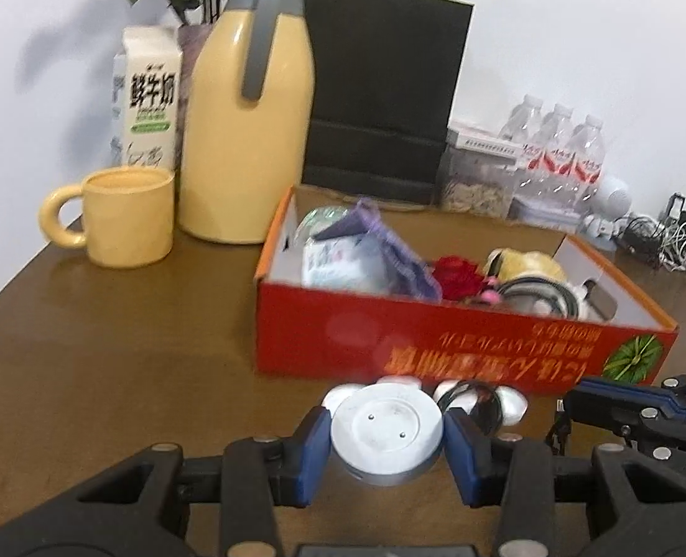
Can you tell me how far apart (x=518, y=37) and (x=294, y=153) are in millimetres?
456

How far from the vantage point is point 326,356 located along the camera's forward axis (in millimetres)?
299

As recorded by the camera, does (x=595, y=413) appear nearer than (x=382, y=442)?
No

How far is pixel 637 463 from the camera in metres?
0.08

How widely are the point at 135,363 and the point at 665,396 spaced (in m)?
0.32

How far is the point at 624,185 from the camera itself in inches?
28.08

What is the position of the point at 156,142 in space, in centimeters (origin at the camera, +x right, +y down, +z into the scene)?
(-23.5, -17.0, 53.1)

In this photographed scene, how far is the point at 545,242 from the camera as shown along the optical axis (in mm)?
508

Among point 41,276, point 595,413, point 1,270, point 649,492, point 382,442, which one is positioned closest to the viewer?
point 649,492

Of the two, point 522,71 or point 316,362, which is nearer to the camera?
point 316,362

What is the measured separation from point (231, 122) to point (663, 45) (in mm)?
800

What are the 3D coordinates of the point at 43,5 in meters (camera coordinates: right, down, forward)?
(-0.512, -0.459, 0.556)

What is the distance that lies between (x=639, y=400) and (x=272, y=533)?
0.18m

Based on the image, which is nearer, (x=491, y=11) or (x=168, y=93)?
(x=168, y=93)

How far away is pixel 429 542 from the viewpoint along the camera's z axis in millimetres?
201

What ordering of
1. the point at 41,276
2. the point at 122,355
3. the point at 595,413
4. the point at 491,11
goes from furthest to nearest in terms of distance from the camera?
the point at 491,11 > the point at 41,276 > the point at 122,355 > the point at 595,413

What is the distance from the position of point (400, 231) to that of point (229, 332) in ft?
0.77

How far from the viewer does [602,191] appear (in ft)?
2.37

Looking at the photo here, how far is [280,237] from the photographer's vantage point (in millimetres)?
372

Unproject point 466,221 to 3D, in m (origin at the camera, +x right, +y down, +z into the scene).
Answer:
(0.135, -0.064, 0.497)

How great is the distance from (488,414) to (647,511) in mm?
230

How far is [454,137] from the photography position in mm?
572

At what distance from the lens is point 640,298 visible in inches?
14.09
